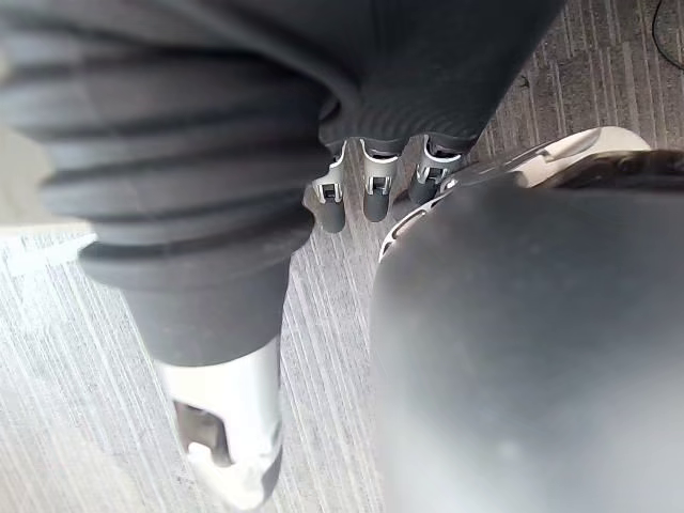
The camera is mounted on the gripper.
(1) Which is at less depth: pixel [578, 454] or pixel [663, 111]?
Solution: pixel [578, 454]
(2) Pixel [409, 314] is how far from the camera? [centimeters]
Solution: 14.6
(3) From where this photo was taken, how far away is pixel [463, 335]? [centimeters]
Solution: 11.4
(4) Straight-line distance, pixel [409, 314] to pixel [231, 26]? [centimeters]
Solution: 12.1
